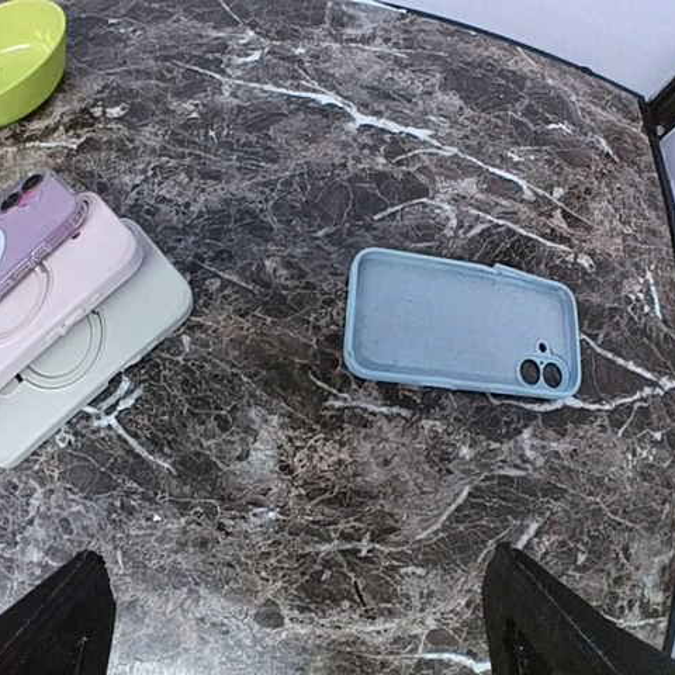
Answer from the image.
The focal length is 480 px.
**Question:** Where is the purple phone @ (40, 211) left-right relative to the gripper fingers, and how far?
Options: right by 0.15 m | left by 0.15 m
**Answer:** left by 0.15 m

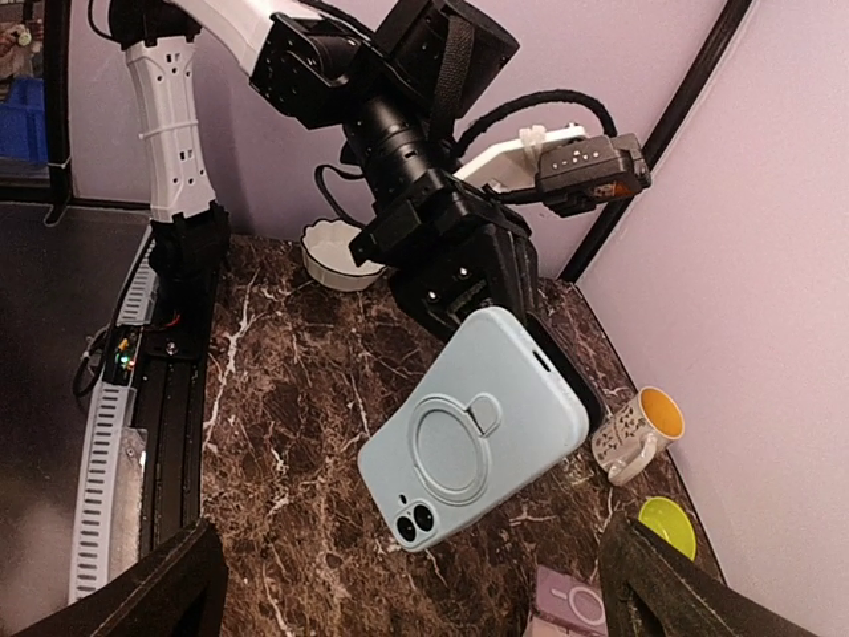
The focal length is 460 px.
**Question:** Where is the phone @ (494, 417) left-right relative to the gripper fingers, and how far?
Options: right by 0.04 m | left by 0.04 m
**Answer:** right by 0.04 m

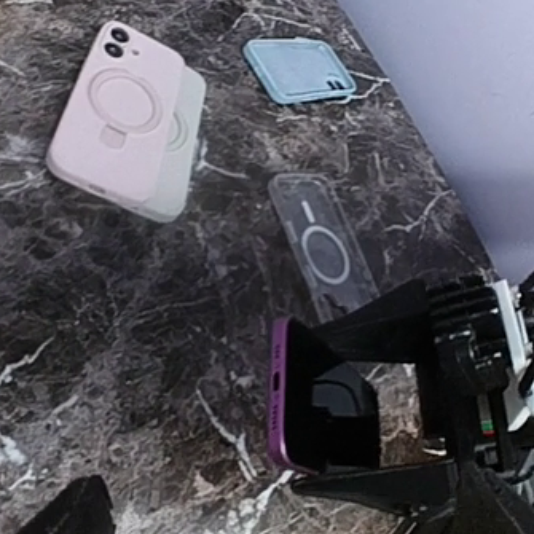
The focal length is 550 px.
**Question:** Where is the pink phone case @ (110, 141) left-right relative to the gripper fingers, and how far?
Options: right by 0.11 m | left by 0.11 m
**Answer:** left by 0.11 m

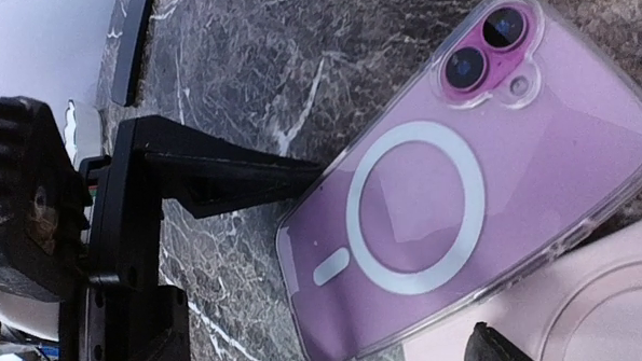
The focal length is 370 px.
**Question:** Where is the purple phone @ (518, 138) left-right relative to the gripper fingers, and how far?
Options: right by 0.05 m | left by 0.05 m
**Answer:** right by 0.05 m

